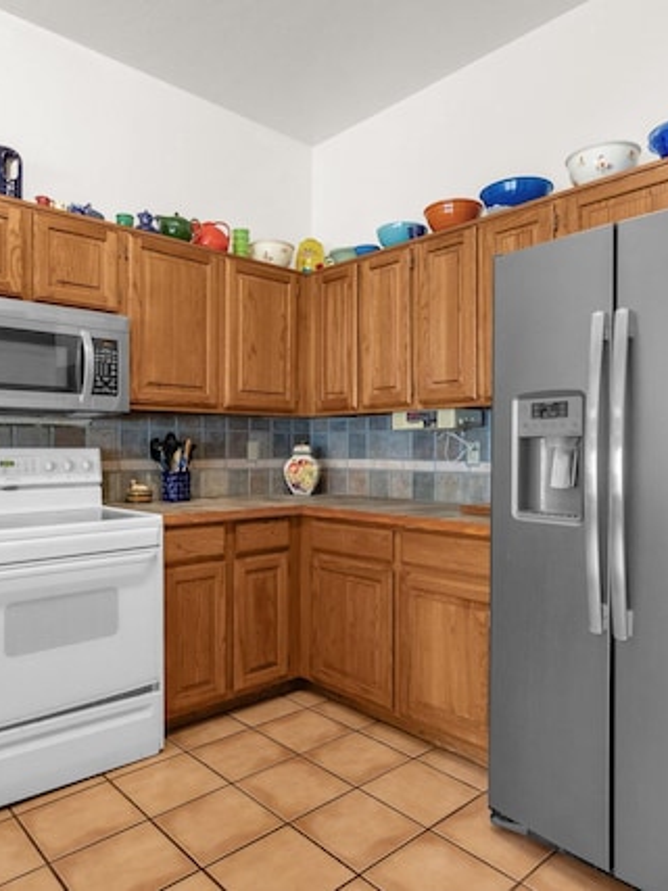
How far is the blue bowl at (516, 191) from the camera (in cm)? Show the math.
Edge pixels: (479, 199), (552, 182)
True size ≈ 30.1 cm
Size in the image = √((552 − 479)² + (199 − 182)²) = 75 px
Focal length ≈ 630 px
Depth = focal length × true size ÷ size in the image = 630 × 30.1 ÷ 75 = 252.8 cm
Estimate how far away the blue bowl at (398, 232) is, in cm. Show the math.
Edge pixels: (377, 239), (426, 226)
True size ≈ 23.7 cm
Size in the image = √((426 − 377)² + (239 − 226)²) = 51 px
Depth = focal length × true size ÷ size in the image = 630 × 23.7 ÷ 51 = 292.8 cm
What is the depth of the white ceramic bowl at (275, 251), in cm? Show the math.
Edge pixels: (250, 247), (294, 256)
True size ≈ 23.6 cm
Size in the image = √((294 − 250)² + (256 − 247)²) = 45 px
Depth = focal length × true size ÷ size in the image = 630 × 23.6 ÷ 45 = 330.4 cm
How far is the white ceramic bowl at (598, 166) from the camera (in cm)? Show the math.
Edge pixels: (566, 171), (640, 147)
True size ≈ 27.4 cm
Size in the image = √((640 − 566)² + (171 − 147)²) = 78 px
Depth = focal length × true size ÷ size in the image = 630 × 27.4 ÷ 78 = 221.3 cm
